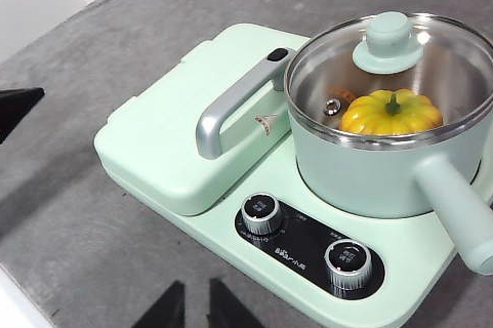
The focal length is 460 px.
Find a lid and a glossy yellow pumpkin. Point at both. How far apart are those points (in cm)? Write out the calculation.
Lid: pixel (335, 79), depth ≈ 40.2 cm
Glossy yellow pumpkin: pixel (402, 112), depth ≈ 37.6 cm
Difference in the image plane ≈ 5.6 cm
Depth difference = 40.2 − 37.6 = 2.6 cm
Total distance = √(difference in the image plane² + depth difference²) = √(5.6² + 2.6²) = 6.2 cm
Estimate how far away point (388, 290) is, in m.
0.34
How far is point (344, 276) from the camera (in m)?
0.34
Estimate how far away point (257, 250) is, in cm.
39.2
